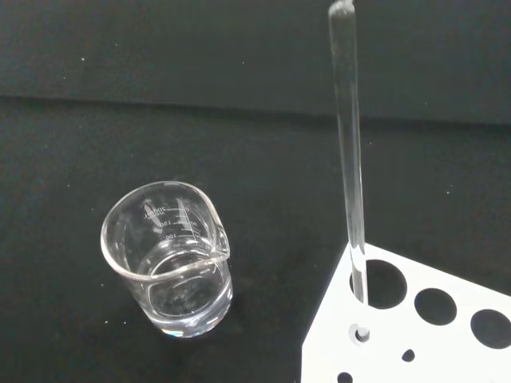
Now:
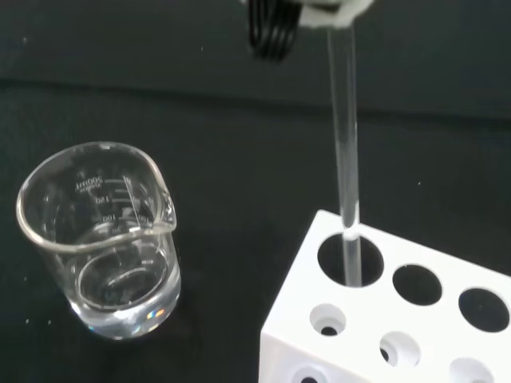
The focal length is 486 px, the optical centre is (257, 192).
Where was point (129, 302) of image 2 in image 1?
[192, 312]
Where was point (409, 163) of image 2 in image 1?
[440, 170]
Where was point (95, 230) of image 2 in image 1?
[159, 245]
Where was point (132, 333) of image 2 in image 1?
[194, 333]
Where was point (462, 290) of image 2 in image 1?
[474, 312]
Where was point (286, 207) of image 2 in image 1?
[323, 216]
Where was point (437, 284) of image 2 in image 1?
[453, 306]
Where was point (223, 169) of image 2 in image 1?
[266, 181]
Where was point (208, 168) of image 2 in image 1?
[253, 180]
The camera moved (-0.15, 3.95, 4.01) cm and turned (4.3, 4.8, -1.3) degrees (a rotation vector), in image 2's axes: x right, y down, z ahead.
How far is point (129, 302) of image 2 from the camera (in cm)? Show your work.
In image 1: (192, 312)
Lens distortion: small
Corrected for the turn = (192, 312) rotated by (-4.3, -4.8, 1.3) degrees = (145, 352)
Disparity in y = 352 - 302 = 50 px
Pixels from centre = 352 - 192 = 160 px
Depth = (focal length * move down - pixels from centre * move ahead) / disparity = (486 * 3.95 - 160 * 4.01) / 50 = (1919.7 - 641.6) / 50 = 1278.1 / 50 = 25.6 cm
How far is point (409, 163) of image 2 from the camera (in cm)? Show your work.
In image 1: (440, 170)
Lens distortion: small
Corrected for the turn = (440, 170) rotated by (-4.3, -4.8, 1.3) degrees = (395, 210)
Disparity in y = 210 - 163 = 47 px
Pixels from centre = 210 - 192 = 18 px
Depth = (focal length * move down - pixels from centre * move ahead) / disparity = (486 * 3.95 - 18 * 4.01) / 47 = (1919.7 - 72.18) / 47 = 1847.52 / 47 = 39.3 cm
